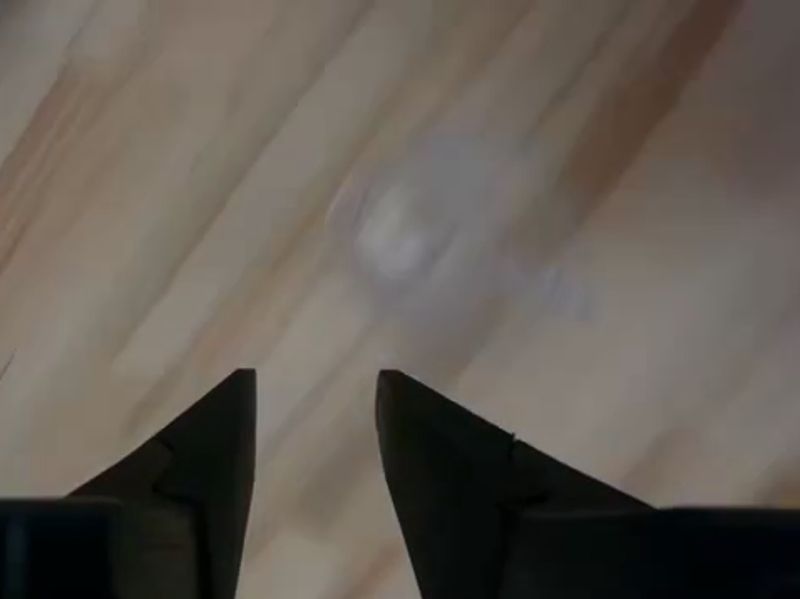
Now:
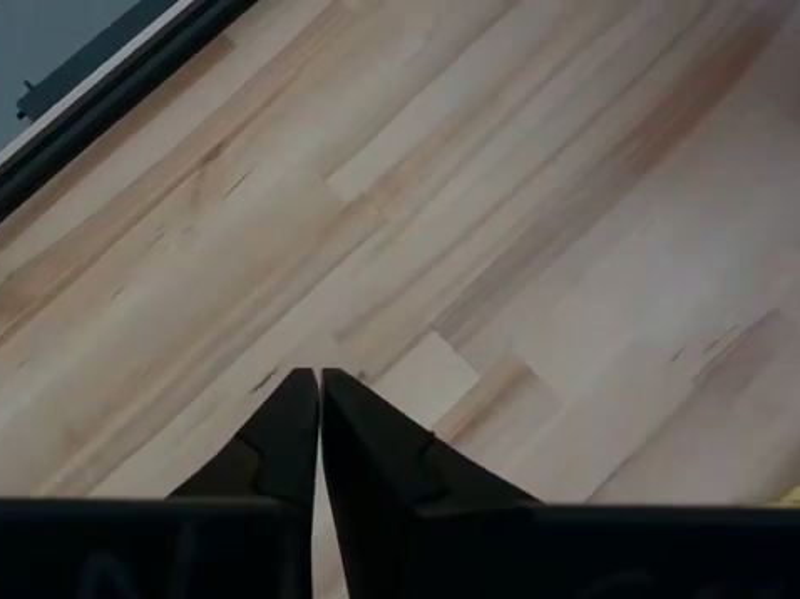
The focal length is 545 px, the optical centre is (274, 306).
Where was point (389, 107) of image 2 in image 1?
[182, 239]
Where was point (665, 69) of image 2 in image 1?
[565, 118]
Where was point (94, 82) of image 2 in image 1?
out of view
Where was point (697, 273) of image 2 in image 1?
[593, 400]
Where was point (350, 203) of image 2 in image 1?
[154, 387]
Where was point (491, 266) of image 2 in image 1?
[347, 437]
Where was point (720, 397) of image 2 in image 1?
hidden
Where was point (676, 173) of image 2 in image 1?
[575, 273]
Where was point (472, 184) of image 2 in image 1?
[313, 334]
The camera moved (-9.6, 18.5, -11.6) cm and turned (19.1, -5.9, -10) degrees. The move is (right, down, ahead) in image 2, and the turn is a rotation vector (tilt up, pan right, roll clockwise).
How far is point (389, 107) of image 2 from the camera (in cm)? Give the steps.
Same point in image 1: (182, 239)
Lens distortion: small
With the camera's turn undone = (182, 239) rotated by (-19.1, 5.9, 10) degrees = (235, 411)
Disparity in y = 411 − 107 = 304 px
Pixels from centre = 411 − 306 = 105 px
Depth = (focal length × move down − pixels from centre × move ahead) / disparity = (545 × 18.5 − 105 × (-11.6)) / 304 = (10082.5 − (-1218)) / 304 = 11300.5 / 304 = 37.2 cm
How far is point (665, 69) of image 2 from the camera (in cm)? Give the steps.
Same point in image 1: (565, 118)
Lens distortion: small
With the camera's turn undone = (565, 118) rotated by (-19.1, 5.9, 10) degrees = (641, 359)
Disparity in y = 359 − 69 = 290 px
Pixels from centre = 359 − 306 = 53 px
Depth = (focal length × move down − pixels from centre × move ahead) / disparity = (545 × 18.5 − 53 × (-11.6)) / 290 = (10082.5 − (-614.8)) / 290 = 10697.3 / 290 = 36.9 cm
